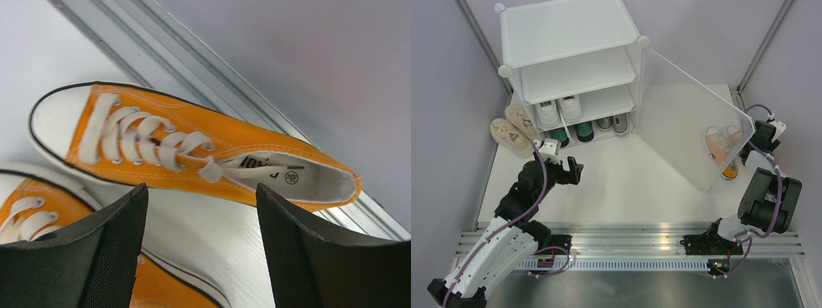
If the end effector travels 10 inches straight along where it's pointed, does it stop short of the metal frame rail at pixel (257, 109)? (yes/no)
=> no
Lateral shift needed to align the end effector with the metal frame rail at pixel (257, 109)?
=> right 2.1 inches
